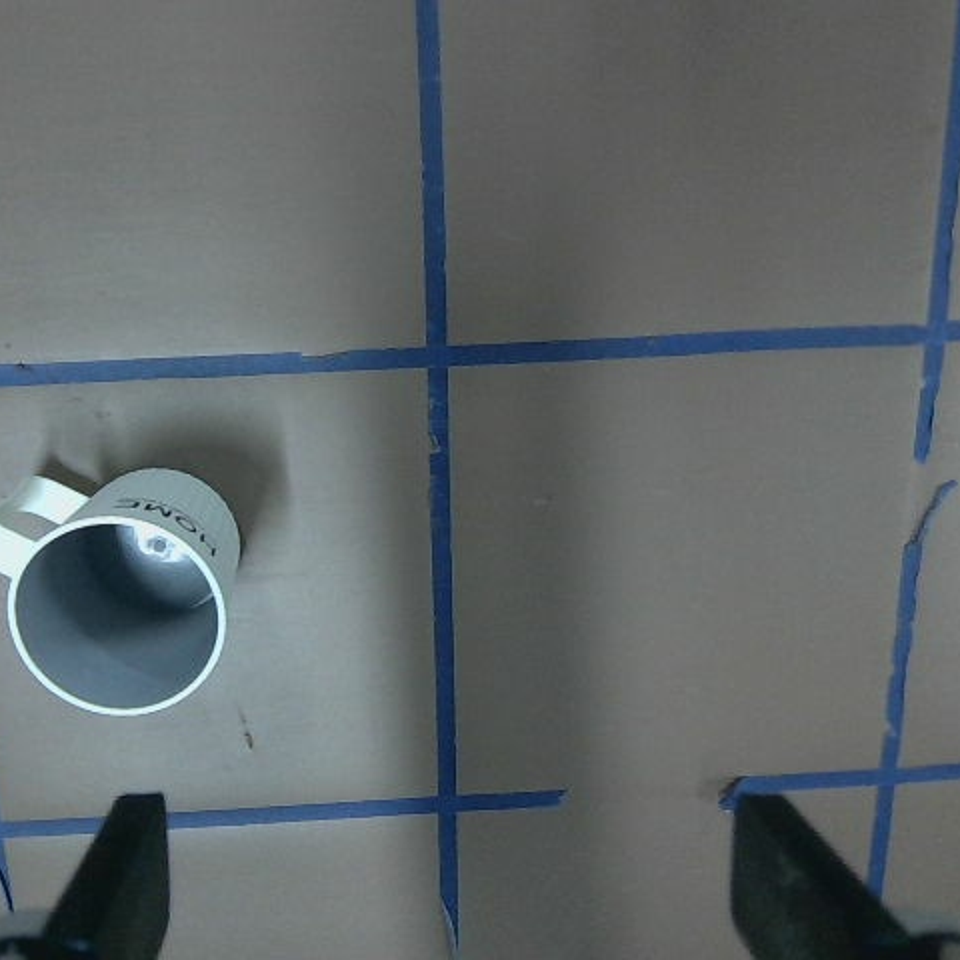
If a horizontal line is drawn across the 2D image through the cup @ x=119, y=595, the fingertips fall below it.
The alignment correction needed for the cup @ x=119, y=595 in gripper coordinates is 14 cm to the left and 3 cm down.
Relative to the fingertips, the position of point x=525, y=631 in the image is higher.
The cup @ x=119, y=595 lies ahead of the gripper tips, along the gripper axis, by 29 cm.
